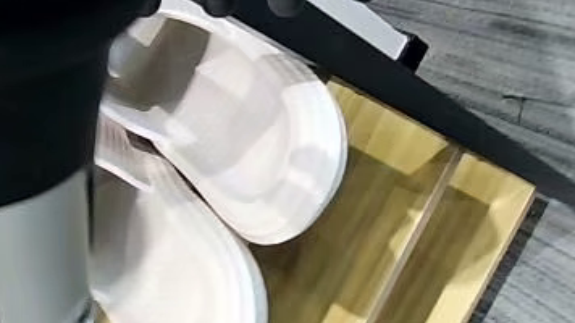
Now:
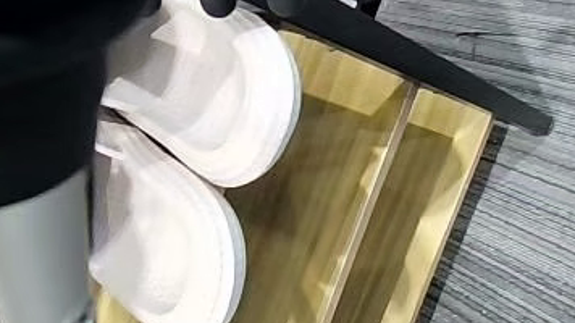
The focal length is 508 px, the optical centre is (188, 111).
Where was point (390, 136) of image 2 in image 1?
[427, 199]
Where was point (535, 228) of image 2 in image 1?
[568, 313]
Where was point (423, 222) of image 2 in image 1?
[449, 289]
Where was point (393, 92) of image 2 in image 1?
[435, 155]
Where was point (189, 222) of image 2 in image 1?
[212, 271]
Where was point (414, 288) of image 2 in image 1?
out of view
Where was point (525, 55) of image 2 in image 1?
out of view
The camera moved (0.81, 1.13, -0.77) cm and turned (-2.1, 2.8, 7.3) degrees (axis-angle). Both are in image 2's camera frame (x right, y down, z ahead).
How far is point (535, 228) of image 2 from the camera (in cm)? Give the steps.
In image 1: (568, 313)
Lens distortion: small
Corrected for the turn = (568, 313) rotated by (2.1, -2.8, -7.3) degrees = (547, 239)
Shift in x = 547 - 535 = 12 px
Pixels from centre = 547 - 188 = 359 px
Depth = (focal length * move right - pixels from centre * move ahead) / shift = (508 * 0.81 - 359 * (-0.77)) / 12 = (411.48 - (-276.43)) / 12 = 687.91 / 12 = 57.3 cm
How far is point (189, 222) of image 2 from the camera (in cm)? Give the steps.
In image 1: (212, 271)
Lens distortion: small
Corrected for the turn = (212, 271) rotated by (2.1, -2.8, -7.3) degrees = (206, 248)
Shift in y = 248 - 222 = 26 px
Pixels from centre = 248 - 111 = 137 px
Depth = (focal length * move down - pixels from centre * move ahead) / shift = (508 * 1.13 - 137 * (-0.77)) / 26 = (574.04 - (-105.49)) / 26 = 679.53 / 26 = 26.1 cm
